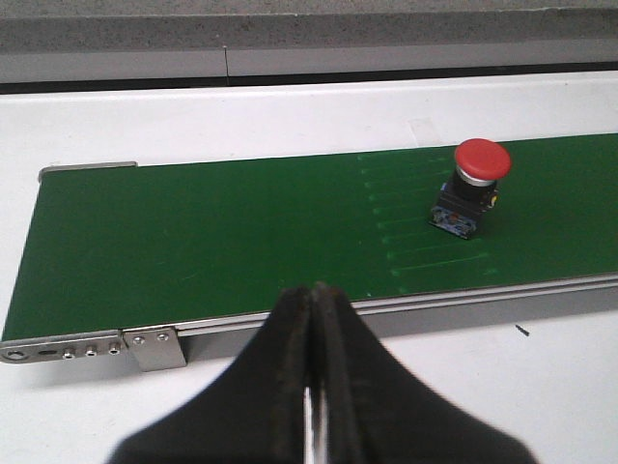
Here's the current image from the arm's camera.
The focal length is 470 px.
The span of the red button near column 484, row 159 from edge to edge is 38mm.
